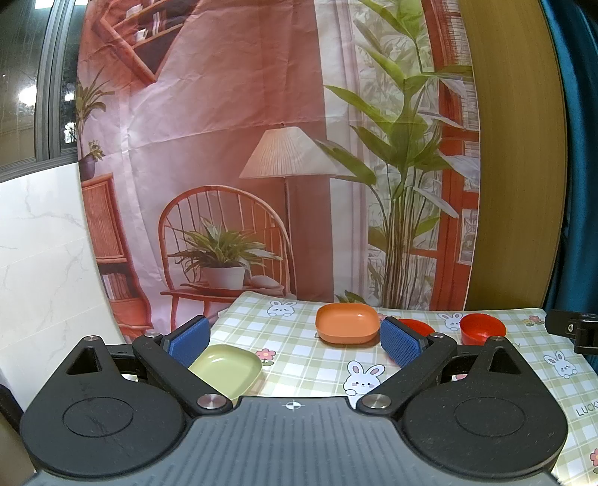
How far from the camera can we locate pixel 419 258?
625 mm

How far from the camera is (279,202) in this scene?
659 millimetres

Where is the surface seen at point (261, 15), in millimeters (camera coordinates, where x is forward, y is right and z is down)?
(461, -84, -544)

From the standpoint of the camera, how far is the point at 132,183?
0.689m

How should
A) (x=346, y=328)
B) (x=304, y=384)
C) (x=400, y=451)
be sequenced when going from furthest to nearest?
(x=346, y=328)
(x=304, y=384)
(x=400, y=451)

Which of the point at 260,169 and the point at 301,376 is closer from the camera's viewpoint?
the point at 301,376

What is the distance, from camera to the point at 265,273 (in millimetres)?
746

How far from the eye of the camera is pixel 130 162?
2.179ft

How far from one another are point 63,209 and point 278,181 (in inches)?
31.84

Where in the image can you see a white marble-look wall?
(41, 262)

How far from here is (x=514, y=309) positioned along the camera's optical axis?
567mm

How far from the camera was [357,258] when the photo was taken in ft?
2.194

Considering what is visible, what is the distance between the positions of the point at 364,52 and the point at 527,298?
0.730 meters

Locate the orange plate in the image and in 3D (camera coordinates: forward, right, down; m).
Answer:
(347, 327), at (0.591, 0.107, 0.161)

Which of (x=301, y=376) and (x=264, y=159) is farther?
(x=264, y=159)

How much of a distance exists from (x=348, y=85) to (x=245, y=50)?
0.254 metres

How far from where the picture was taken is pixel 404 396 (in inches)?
2.42

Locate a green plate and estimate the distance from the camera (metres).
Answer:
(228, 368), 0.466 metres

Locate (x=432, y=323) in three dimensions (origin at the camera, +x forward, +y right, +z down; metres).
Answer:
(0.575, 0.310, 0.160)

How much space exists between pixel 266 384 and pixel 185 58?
0.754 m
